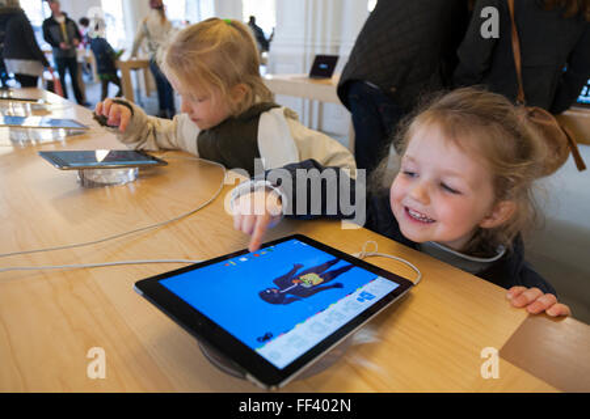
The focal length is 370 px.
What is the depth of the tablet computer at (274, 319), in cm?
40.5
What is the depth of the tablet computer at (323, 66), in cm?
237.5
